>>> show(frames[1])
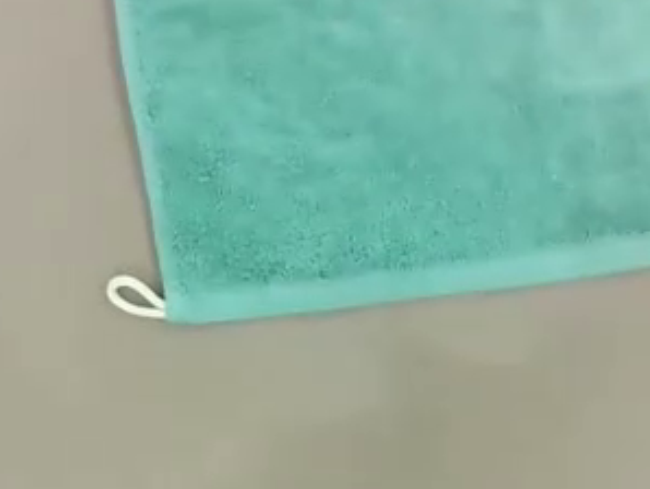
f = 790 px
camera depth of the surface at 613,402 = 44.3 centimeters
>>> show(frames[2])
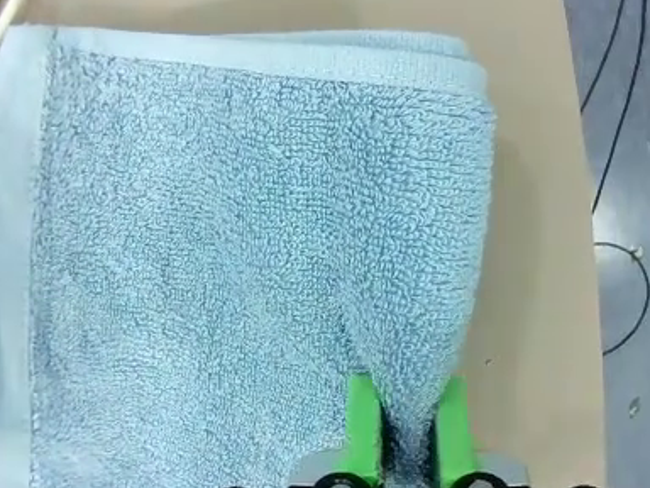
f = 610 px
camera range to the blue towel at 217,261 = 15.5 centimeters
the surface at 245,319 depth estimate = 15.6 centimeters
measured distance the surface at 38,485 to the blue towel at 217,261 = 9.9 centimeters
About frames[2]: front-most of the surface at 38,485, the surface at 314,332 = The surface at 314,332
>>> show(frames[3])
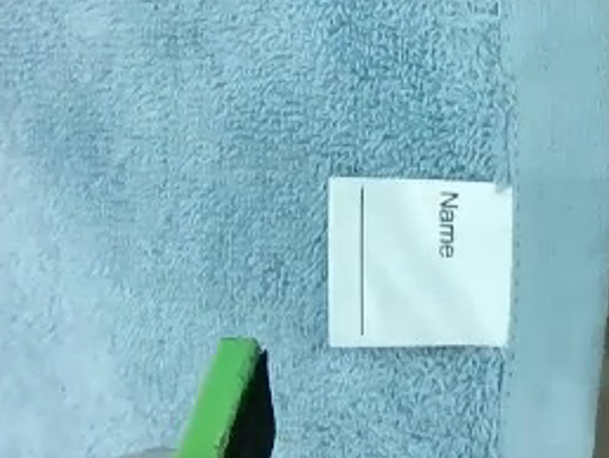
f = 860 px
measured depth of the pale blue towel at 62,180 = 17.8 centimeters
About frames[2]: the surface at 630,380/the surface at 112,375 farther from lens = The surface at 630,380
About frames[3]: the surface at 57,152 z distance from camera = 17.6 centimeters
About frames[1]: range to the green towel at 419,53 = 39.9 centimeters
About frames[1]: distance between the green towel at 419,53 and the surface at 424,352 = 15.9 centimeters
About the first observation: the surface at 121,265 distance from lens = 39.9 centimeters
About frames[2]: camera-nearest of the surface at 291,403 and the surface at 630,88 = The surface at 291,403
